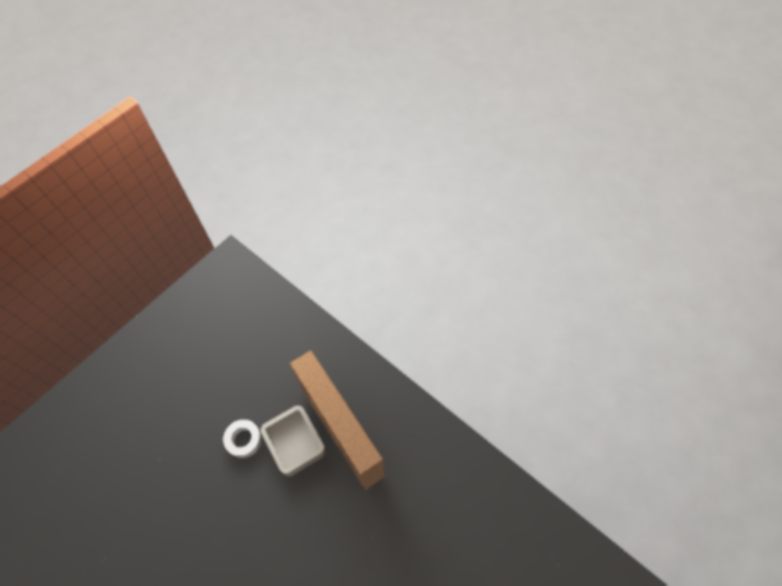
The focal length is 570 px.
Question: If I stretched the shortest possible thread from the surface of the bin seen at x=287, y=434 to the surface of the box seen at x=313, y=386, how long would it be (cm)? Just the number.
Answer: 1.5

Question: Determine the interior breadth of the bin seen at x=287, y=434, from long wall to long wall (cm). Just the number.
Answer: 5.9

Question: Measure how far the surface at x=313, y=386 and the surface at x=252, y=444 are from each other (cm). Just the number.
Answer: 16.1

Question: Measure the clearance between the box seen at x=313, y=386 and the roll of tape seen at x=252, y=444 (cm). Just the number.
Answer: 8.8

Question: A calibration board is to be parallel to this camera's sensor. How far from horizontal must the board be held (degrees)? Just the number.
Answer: 28

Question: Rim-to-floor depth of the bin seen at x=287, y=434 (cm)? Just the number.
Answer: 2.1

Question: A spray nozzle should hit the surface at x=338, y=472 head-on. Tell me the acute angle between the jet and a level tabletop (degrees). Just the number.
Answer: 90

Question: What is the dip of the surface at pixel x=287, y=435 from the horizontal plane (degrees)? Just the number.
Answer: 0

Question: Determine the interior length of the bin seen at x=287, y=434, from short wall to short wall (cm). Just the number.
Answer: 7.1

